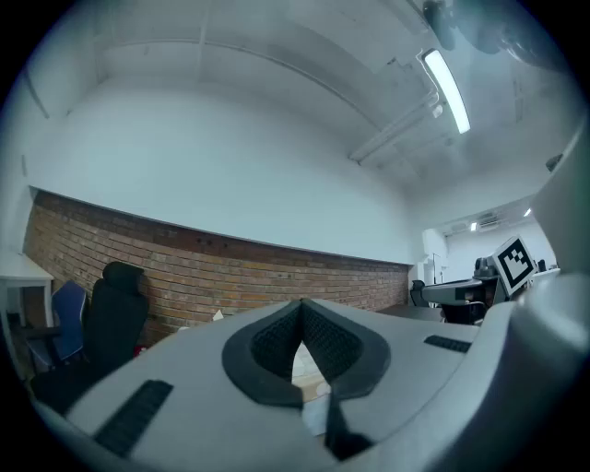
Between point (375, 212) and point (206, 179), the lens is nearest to point (206, 179).
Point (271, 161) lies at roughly 111 centimetres from the camera.
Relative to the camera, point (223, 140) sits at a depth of 94 centimetres.
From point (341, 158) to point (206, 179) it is 157 centimetres.
